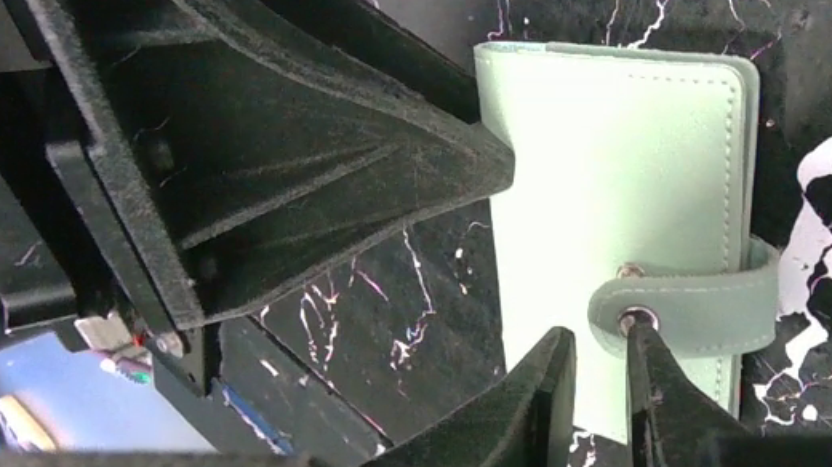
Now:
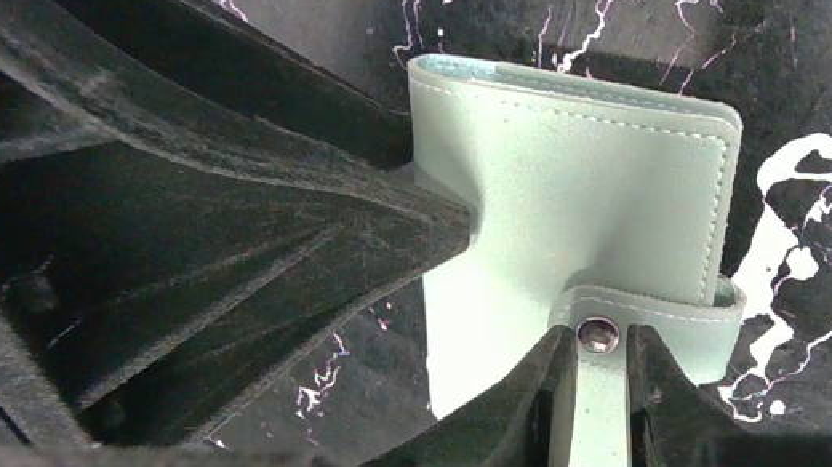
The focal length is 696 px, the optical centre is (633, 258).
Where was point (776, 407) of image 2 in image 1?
[809, 412]
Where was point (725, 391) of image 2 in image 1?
[760, 388]
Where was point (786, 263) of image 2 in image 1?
[823, 261]
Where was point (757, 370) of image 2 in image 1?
[791, 371]
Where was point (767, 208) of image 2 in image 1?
[806, 204]
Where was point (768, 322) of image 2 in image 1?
[804, 321]
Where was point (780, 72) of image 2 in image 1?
[822, 67]
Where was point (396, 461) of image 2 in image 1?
on the gripper
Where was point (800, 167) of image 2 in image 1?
out of view
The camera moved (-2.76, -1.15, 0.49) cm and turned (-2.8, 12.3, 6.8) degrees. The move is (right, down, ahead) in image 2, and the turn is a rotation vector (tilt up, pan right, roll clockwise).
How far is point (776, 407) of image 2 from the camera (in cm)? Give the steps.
Match in image 1: (809, 412)
Lens distortion: small
Without the rotation = (809, 412) rotated by (2.8, -12.3, -6.8) degrees = (670, 360)
Shift in x = 670 - 776 = -106 px
Pixels from centre = 670 - 633 = 37 px
Depth = (focal length * move right - pixels from centre * move ahead) / shift = (696 * (-2.76) - 37 * 0.49) / (-106) = (-1920.96 - 18.13) / (-106) = -1939.09 / (-106) = 18.3 cm
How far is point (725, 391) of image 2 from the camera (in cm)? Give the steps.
Match in image 1: (760, 388)
Lens distortion: small
Without the rotation = (760, 388) rotated by (2.8, -12.3, -6.8) degrees = (621, 344)
Shift in x = 621 - 725 = -104 px
Pixels from centre = 621 - 633 = -12 px
Depth = (focal length * move right - pixels from centre * move ahead) / shift = (696 * (-2.76) - (-12) * 0.49) / (-104) = (-1920.96 - (-5.88)) / (-104) = -1915.08 / (-104) = 18.4 cm
